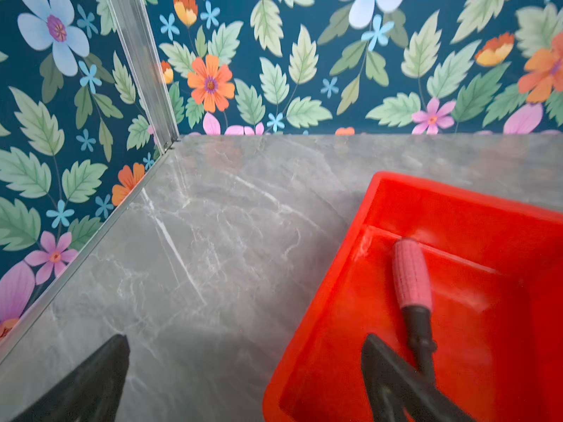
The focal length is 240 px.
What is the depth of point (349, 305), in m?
0.189
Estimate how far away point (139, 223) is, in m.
0.296
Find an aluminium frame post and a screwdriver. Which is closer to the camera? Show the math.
Aluminium frame post: pixel (147, 73), depth ≈ 44.6 cm
Screwdriver: pixel (411, 274), depth ≈ 17.7 cm
Compare the depths: 17.7 < 44.6
Closer to the camera: screwdriver
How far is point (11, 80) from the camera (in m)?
0.256
